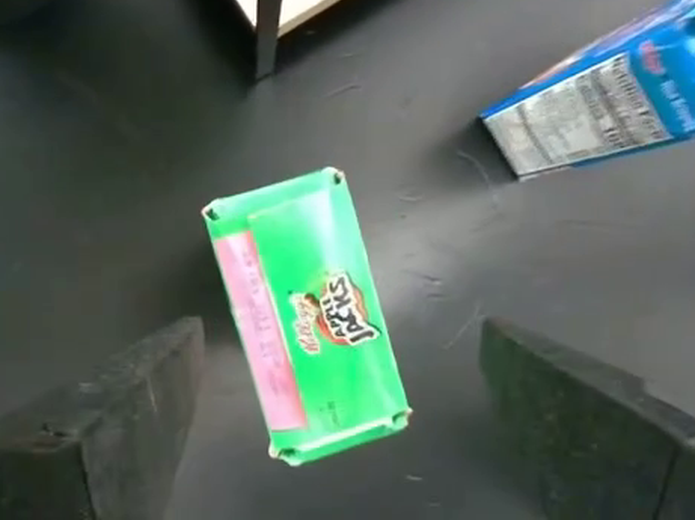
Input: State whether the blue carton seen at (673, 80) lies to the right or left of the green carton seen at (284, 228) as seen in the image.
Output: Right
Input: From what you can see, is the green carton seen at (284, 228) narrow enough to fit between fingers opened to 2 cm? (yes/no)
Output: No
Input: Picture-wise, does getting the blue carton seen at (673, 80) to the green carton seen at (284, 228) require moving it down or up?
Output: Down
